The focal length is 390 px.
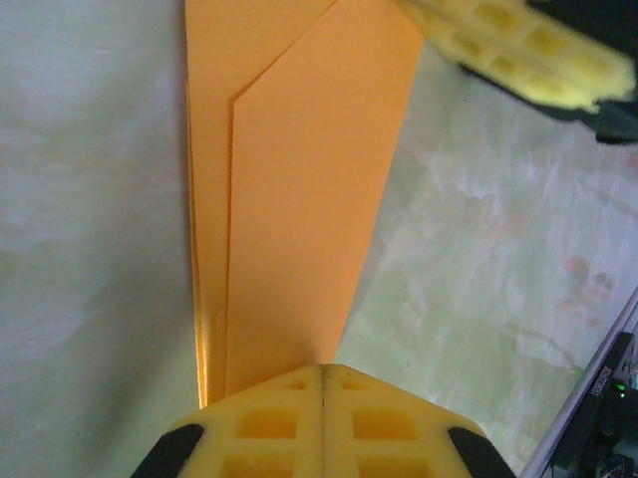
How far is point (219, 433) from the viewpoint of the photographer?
0.205 feet

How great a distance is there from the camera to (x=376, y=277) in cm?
10.9

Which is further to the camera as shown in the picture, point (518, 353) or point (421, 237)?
point (518, 353)

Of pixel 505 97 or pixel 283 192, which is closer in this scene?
pixel 283 192

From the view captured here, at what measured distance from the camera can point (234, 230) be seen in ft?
0.249

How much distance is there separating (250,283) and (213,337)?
13 millimetres

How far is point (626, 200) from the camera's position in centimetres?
33.4

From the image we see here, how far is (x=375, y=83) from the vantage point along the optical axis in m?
0.097

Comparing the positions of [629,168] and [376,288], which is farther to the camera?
[629,168]

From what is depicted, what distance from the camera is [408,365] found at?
125 mm

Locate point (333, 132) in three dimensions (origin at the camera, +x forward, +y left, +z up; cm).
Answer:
(9.0, -0.3, 2.4)

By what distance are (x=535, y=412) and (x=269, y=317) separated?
0.692ft

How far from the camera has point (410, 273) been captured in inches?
4.73

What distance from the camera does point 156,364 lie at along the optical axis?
0.069 m

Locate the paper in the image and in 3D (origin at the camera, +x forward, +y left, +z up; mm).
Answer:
(299, 199), at (86, 4, 9)

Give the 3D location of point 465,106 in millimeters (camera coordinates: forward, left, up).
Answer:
(132, -49, 45)

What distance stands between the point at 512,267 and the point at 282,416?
142 millimetres
